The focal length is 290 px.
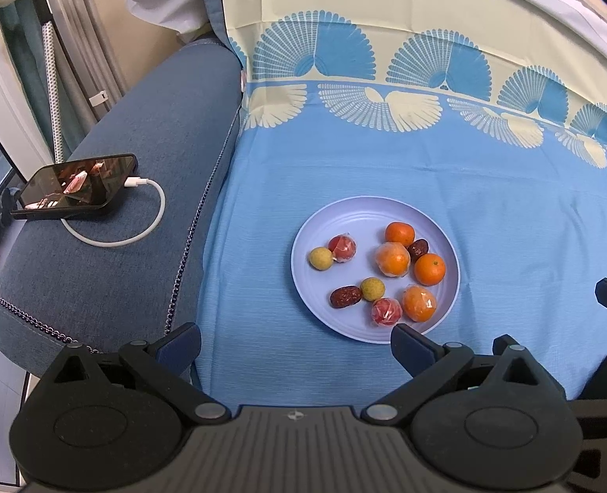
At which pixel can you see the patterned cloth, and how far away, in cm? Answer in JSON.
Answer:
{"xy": [424, 169], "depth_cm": 45.1}

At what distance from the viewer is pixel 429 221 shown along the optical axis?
1.159 feet

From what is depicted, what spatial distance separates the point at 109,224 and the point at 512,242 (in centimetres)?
50.2

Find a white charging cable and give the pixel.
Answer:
(120, 243)

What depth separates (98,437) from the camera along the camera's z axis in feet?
0.130

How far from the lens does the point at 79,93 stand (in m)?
0.531

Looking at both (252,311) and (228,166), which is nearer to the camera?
(252,311)

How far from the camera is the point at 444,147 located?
481 millimetres

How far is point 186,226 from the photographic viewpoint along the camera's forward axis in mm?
330

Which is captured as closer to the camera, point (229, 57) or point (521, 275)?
point (521, 275)

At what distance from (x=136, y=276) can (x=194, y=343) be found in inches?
5.90

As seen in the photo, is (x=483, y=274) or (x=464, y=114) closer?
(x=483, y=274)

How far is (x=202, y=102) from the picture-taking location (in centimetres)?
39.4

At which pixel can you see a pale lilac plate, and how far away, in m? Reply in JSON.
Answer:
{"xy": [346, 217], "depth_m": 0.380}

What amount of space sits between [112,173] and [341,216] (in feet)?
0.906

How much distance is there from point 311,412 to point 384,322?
0.242 metres

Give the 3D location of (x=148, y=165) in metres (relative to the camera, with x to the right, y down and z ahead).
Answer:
(-0.167, -0.089, 0.276)

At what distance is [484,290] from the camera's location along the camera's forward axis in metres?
0.312

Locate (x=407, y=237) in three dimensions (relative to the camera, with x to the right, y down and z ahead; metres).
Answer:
(0.127, -0.012, 0.342)

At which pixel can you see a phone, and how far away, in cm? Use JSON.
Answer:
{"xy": [75, 187], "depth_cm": 21.6}

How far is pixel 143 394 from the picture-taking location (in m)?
0.059
